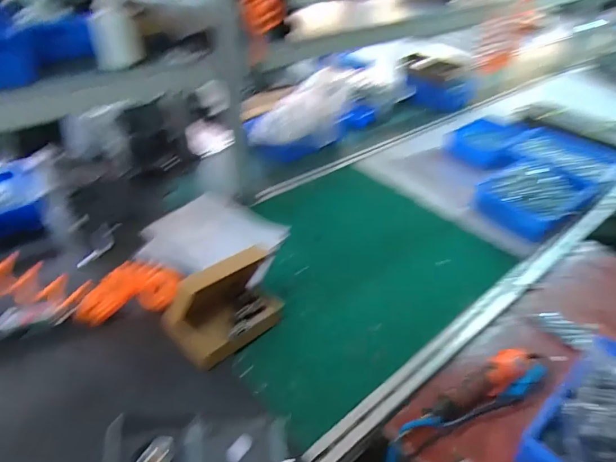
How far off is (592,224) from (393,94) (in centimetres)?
92.8

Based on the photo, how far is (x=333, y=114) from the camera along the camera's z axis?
4.271 ft

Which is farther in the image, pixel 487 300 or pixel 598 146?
pixel 598 146

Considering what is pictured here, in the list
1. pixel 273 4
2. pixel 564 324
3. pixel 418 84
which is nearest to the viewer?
pixel 564 324

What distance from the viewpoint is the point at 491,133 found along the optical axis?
51.31 inches

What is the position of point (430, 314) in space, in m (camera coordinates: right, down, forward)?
(0.341, 0.232, 1.095)

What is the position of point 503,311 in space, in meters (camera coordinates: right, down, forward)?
(0.408, 0.168, 0.818)

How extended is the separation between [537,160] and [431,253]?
1.385 ft

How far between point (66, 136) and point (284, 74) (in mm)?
960

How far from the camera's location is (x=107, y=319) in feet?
2.43

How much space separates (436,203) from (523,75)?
58.36 inches

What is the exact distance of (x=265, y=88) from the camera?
1.69 m

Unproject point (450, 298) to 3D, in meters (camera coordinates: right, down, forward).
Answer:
(0.395, 0.189, 1.093)

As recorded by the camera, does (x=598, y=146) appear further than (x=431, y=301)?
Yes

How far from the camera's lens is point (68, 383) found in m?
0.63

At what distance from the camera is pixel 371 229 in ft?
3.76

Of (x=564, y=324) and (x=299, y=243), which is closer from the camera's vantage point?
(x=564, y=324)

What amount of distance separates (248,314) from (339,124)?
31.03 inches

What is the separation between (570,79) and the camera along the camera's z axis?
199.8cm

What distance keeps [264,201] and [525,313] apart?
67.5 cm

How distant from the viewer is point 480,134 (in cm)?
131.7

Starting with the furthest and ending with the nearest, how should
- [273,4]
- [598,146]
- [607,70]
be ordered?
[607,70] → [598,146] → [273,4]

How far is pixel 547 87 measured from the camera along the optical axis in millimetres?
1938
